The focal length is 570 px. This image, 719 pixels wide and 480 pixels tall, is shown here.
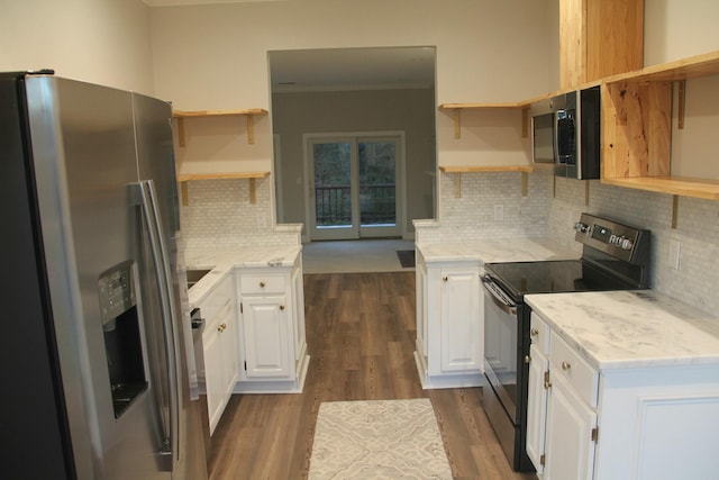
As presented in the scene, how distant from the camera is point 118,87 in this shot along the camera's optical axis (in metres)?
3.18

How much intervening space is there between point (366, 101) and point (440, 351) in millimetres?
6702

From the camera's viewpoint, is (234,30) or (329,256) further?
(329,256)

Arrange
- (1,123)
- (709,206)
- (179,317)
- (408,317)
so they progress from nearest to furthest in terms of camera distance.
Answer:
(1,123) < (179,317) < (709,206) < (408,317)

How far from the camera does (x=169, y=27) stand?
3.83 metres

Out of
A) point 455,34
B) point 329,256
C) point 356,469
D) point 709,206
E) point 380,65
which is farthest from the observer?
point 329,256

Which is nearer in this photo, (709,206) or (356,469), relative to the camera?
(709,206)

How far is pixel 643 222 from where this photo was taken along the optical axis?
262 centimetres

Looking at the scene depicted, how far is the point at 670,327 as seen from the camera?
201 cm

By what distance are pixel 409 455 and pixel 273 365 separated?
110 cm

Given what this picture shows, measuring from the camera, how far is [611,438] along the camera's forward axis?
5.89ft

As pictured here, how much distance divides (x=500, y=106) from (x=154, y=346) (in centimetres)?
284

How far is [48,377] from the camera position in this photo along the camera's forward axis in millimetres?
1231

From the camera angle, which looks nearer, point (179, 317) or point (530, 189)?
point (179, 317)

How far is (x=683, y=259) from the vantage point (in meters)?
2.29

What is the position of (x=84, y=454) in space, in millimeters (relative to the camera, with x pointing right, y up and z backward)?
(-612, -478, -1270)

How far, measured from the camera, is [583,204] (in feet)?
10.9

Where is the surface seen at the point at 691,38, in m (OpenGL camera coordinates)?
(1.32, 0.80, -2.26)

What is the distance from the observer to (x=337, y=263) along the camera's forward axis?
8.01 metres

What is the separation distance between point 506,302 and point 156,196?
171cm

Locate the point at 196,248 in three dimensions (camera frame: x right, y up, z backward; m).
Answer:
(-1.15, -0.06, -4.01)

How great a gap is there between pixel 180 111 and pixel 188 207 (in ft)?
2.26

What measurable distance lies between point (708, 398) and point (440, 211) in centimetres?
238
